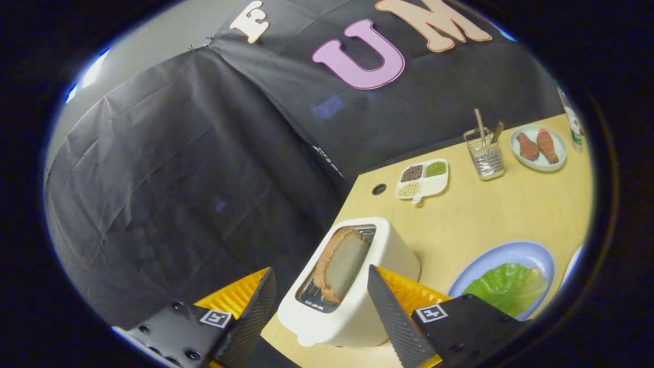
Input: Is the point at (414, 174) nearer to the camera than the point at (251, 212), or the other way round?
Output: the point at (414, 174)
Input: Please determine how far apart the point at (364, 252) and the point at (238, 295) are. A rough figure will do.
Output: 17 cm
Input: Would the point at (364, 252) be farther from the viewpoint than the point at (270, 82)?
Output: no
